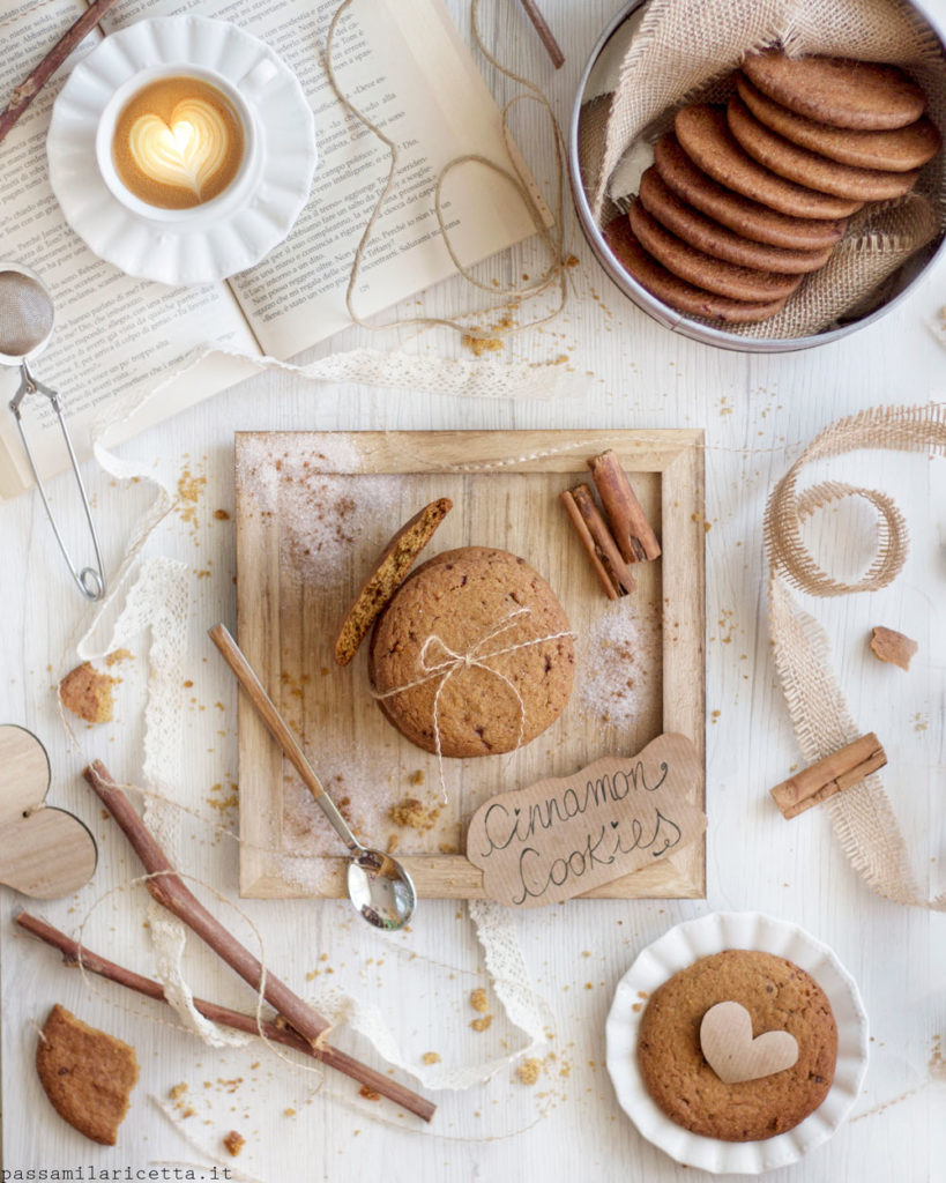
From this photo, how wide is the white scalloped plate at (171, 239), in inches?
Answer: About 4.5 in
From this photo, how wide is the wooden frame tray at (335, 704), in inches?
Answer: About 9.2 in
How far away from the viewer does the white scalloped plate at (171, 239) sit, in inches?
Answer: About 24.4 in
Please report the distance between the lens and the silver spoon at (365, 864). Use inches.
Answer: About 25.3 in
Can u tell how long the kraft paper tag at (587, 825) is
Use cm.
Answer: About 10.5 cm
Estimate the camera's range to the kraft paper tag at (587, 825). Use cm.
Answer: About 64.0 cm
